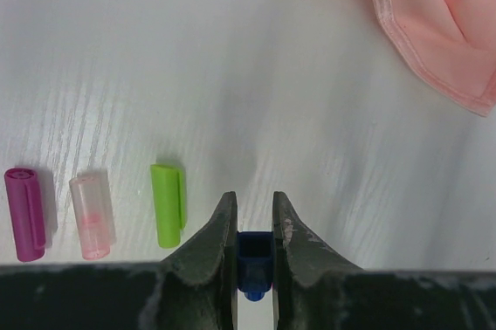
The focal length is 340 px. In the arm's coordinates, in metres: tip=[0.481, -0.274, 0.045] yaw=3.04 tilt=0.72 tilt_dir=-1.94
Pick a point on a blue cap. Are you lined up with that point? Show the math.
Blue cap: at (254, 250)
Where the gripper would land if lowered vertically: (244, 183)
Error right in the image: about -0.008 m, after correcting for the viewing angle (in raw pixels, the point is right of the landing spot)
Error up in the image: about -0.007 m
Image right, in the arm's axes = (cos(yaw), sin(yaw)) = (cos(3.04), sin(3.04)) = (-0.995, 0.101)
Image up, in the arm's axes = (-sin(yaw), cos(yaw)) = (-0.101, -0.995)
Move = error right * image right + error up * image up = -0.008 * (-0.995, 0.101) + (-0.007) * (-0.101, -0.995) = (0.009, 0.006) m
Goal = tip + move = (0.481, -0.274) + (0.009, 0.006) = (0.490, -0.268) m
Distance to move = sqrt(0.009^2 + 0.006^2) = 0.011 m
Lined up (within 0.02 m)? 0.011 < 0.02, so yes
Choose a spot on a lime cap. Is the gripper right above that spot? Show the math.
Lime cap: at (168, 217)
Where the gripper would land if lowered vertically: (244, 183)
Error right in the image: about -0.039 m
Error up in the image: about -0.013 m
Image right, in the arm's axes = (cos(yaw), sin(yaw)) = (cos(3.04), sin(3.04)) = (-0.995, 0.101)
Image up, in the arm's axes = (-sin(yaw), cos(yaw)) = (-0.101, -0.995)
Move = error right * image right + error up * image up = -0.039 * (-0.995, 0.101) + (-0.013) * (-0.101, -0.995) = (0.040, 0.009) m
Goal = tip + move = (0.481, -0.274) + (0.040, 0.009) = (0.521, -0.265) m
Distance to move = sqrt(0.040^2 + 0.009^2) = 0.041 m
Lined up (within 0.02 m)? 0.041 >= 0.02, so no
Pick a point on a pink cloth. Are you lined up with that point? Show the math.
Pink cloth: at (449, 25)
Where the gripper would land if lowered vertically: (244, 183)
Error right in the image: about 0.098 m
Error up in the image: about 0.077 m
Image right, in the arm's axes = (cos(yaw), sin(yaw)) = (cos(3.04), sin(3.04)) = (-0.995, 0.101)
Image up, in the arm's axes = (-sin(yaw), cos(yaw)) = (-0.101, -0.995)
Move = error right * image right + error up * image up = 0.098 * (-0.995, 0.101) + 0.077 * (-0.101, -0.995) = (-0.105, -0.067) m
Goal = tip + move = (0.481, -0.274) + (-0.105, -0.067) = (0.376, -0.341) m
Distance to move = sqrt((-0.105)^2 + (-0.067)^2) = 0.125 m
Lined up (within 0.02 m)? 0.125 >= 0.02, so no
